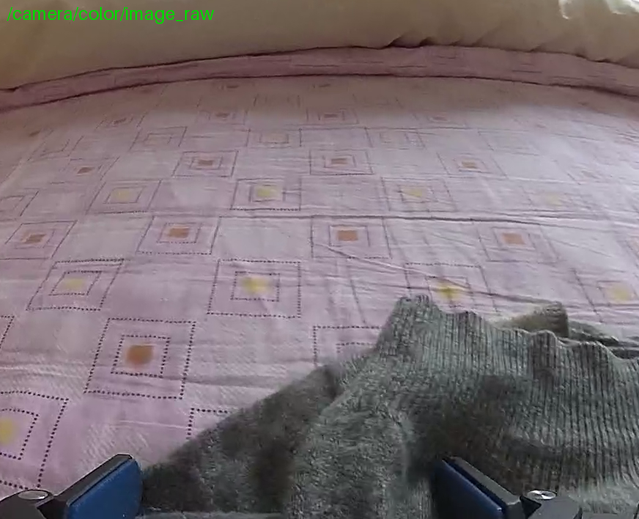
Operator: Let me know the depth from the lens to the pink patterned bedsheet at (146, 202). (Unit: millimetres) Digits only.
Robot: 277
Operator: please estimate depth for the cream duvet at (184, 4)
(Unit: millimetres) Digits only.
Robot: 437
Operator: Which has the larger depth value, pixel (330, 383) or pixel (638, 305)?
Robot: pixel (638, 305)
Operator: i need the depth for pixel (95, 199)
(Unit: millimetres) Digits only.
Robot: 283
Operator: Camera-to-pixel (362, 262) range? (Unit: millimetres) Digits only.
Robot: 233
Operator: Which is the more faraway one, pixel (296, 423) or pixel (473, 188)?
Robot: pixel (473, 188)
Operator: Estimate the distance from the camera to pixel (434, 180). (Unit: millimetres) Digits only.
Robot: 298
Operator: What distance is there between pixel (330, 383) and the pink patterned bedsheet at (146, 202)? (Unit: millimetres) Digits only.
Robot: 167
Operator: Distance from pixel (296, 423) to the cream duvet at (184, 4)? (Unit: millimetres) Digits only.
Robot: 414
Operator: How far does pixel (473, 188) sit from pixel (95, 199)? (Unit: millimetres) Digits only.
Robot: 206
